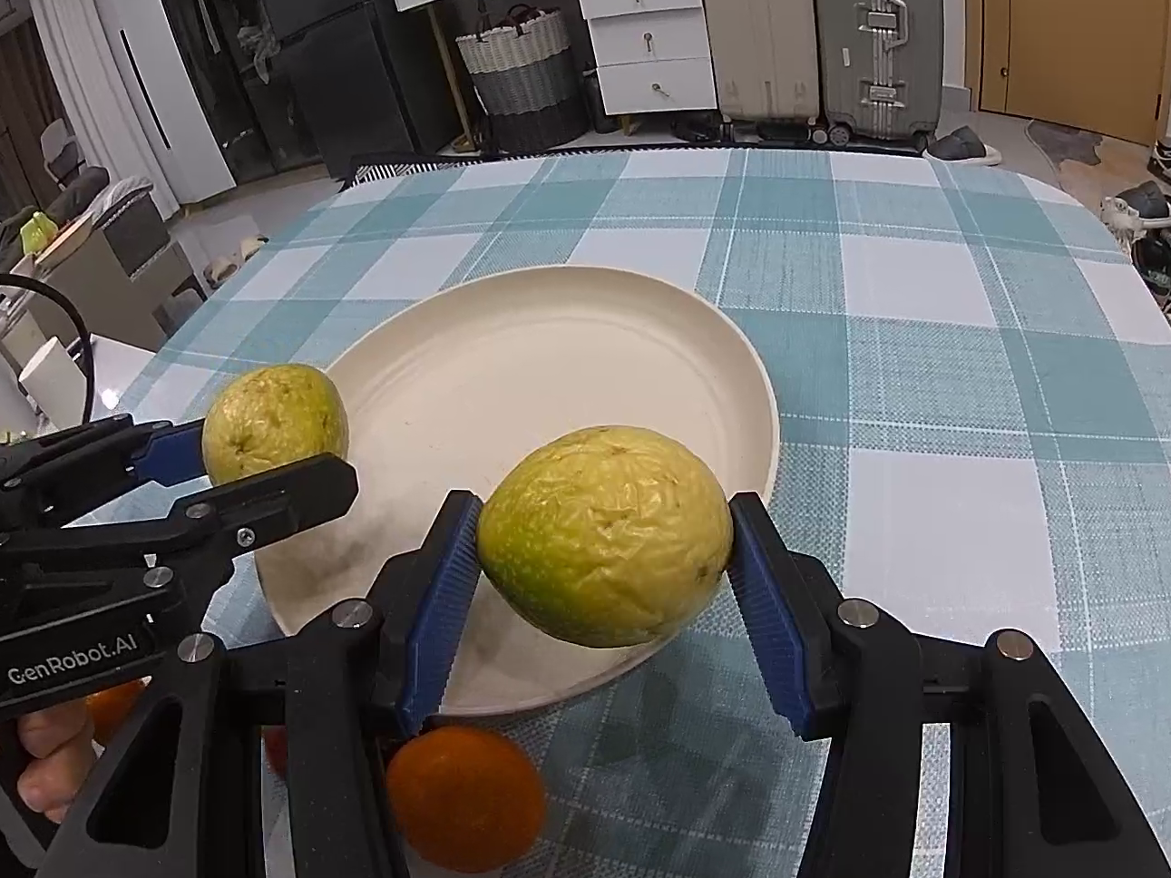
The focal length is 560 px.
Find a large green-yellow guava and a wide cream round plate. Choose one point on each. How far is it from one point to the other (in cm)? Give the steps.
Large green-yellow guava: at (604, 539), depth ≈ 9.2 cm
Wide cream round plate: at (493, 367), depth ≈ 26.7 cm
Difference across the image ≈ 6.1 cm
Depth difference = 26.7 − 9.2 = 17.5 cm
Total distance = √(difference across the image² + depth difference²) = √(6.1² + 17.5²) = 18.5 cm
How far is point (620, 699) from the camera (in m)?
0.144
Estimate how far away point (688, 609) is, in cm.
9.7
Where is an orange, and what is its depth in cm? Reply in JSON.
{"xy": [468, 797], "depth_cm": 10.1}
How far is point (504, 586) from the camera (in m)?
0.101
